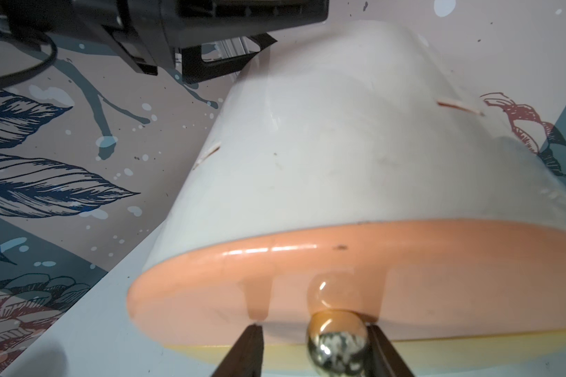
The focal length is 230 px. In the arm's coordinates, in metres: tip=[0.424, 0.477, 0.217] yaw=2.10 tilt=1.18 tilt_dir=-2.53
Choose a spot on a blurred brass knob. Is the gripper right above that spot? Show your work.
Blurred brass knob: at (337, 345)
Spot straight below the gripper: (311, 336)
Offset right in the picture ~ 0.011 m
Offset up in the picture ~ -0.007 m
Picture right, in the arm's axes = (cos(yaw), sin(yaw)) = (cos(2.10), sin(2.10)) = (-0.505, 0.863)
Picture up, in the arm's axes = (-sin(yaw), cos(yaw)) = (-0.863, -0.505)
Move = offset right * picture right + offset up * picture up = 0.011 * (-0.505, 0.863) + (-0.007) * (-0.863, -0.505) = (0.000, 0.013) m
New position = tip + move = (0.424, 0.477) + (0.000, 0.013) = (0.424, 0.490) m
Distance to move = sqrt(0.000**2 + 0.013**2) = 0.013 m
Lined up (within 0.02 m)? 0.013 < 0.02, so yes
